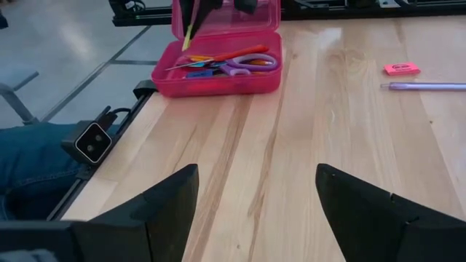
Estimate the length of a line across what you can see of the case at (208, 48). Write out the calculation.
Actual span ~ 22.0 cm
Opposite edges: (166, 48), (281, 48)
Span in the image = 281 - 166 = 115 px
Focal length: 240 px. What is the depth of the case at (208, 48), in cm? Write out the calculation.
Depth = focal length * actual span / span in the image = 240 * 22.0 / 115 = 45.9 cm
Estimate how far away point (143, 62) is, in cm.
223.7
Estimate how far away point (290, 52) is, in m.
0.449
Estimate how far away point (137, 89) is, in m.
0.432
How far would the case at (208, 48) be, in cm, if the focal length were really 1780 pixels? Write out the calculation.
Depth = focal length * actual span / span in the image = 1780 * 22.0 / 115 = 340.5 cm
